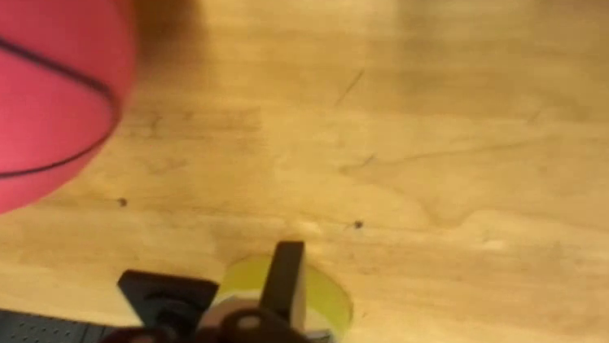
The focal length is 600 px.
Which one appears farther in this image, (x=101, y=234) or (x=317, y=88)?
(x=101, y=234)

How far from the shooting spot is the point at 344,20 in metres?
0.224

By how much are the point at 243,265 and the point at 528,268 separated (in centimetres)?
16.1

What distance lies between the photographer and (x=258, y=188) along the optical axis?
30.8 cm

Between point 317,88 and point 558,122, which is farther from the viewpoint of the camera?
point 317,88

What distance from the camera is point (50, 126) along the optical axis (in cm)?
19.6

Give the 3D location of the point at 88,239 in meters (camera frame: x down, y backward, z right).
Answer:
(0.043, -0.390, -0.136)

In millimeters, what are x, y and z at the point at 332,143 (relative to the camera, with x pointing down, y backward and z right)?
(-13, -271, 13)

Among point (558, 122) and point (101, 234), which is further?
point (101, 234)

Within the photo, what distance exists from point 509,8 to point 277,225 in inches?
6.78

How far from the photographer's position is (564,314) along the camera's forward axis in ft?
1.020

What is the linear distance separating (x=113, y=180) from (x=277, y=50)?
142 mm

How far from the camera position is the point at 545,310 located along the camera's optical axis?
0.313 m

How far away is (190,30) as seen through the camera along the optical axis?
24.8 centimetres

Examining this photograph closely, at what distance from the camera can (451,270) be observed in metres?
0.311

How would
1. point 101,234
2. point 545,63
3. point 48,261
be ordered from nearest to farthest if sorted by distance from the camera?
point 545,63 < point 101,234 < point 48,261

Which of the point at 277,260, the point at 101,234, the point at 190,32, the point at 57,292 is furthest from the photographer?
the point at 57,292

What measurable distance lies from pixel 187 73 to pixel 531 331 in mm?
233

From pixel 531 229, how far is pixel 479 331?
9.8cm

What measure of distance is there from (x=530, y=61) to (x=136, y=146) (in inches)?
7.69

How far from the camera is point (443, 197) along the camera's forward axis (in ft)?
0.900

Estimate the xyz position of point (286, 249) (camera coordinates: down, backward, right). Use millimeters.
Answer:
(20, -149, -4)

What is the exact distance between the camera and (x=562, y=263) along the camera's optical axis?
0.930ft
